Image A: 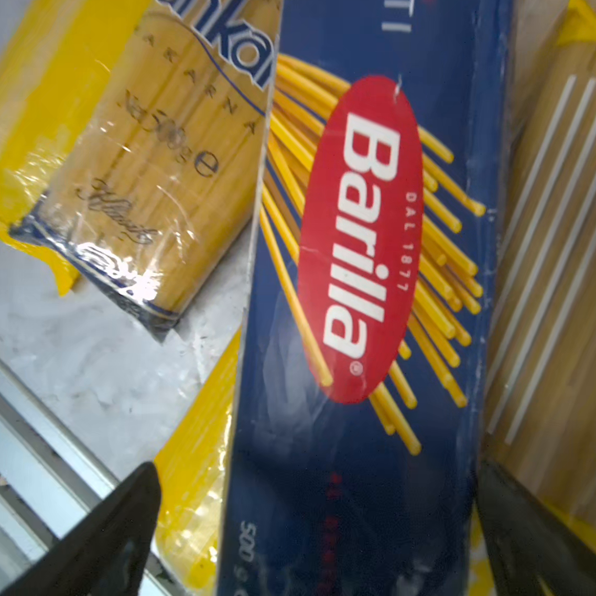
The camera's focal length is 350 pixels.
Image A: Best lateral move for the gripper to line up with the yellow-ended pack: left.
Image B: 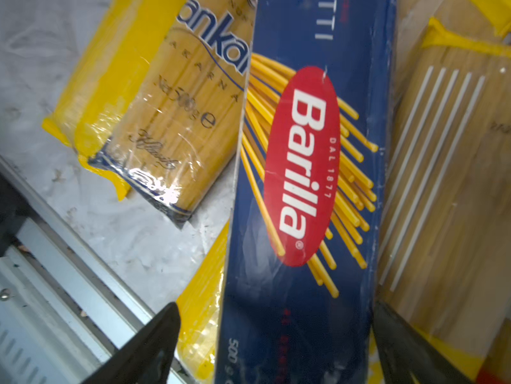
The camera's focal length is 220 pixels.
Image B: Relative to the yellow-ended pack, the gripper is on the right.
